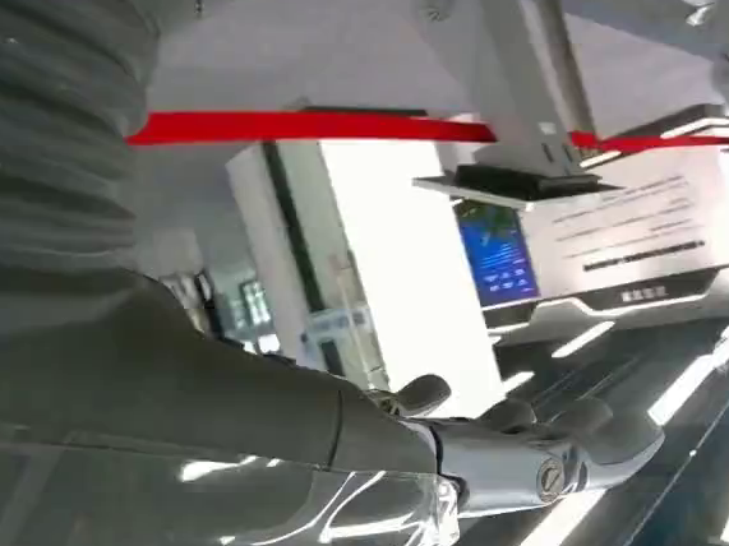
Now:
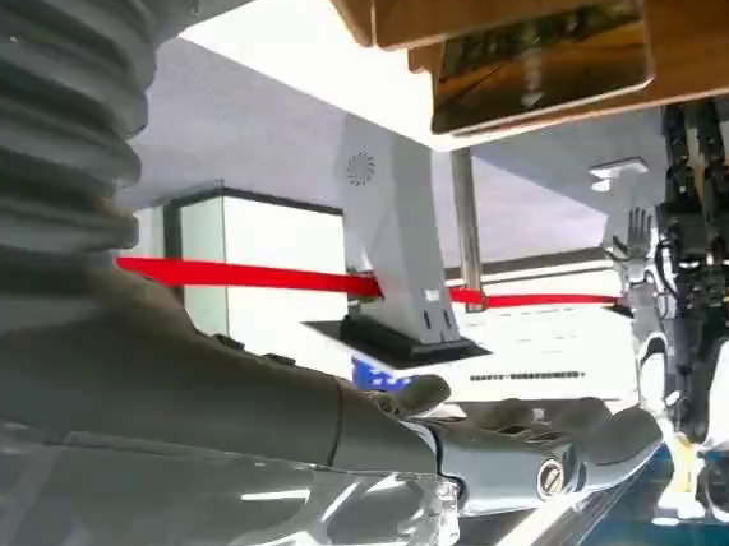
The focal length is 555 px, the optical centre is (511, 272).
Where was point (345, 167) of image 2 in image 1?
[423, 4]
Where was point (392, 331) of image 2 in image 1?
[513, 170]
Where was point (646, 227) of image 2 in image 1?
out of view
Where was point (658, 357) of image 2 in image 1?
out of view
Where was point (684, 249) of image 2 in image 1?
out of view
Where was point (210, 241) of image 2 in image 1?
[310, 163]
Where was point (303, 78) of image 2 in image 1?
out of view
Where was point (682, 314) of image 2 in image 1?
out of view
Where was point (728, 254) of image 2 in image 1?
out of view
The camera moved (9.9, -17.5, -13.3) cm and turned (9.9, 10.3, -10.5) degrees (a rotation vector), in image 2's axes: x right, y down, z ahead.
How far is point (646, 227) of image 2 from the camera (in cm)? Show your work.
Match in image 1: out of view, so can't triangulate
Depth ≈ 204.8 cm
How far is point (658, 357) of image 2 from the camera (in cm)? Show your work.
Match in image 1: out of view, so can't triangulate
Depth ≈ 195.4 cm
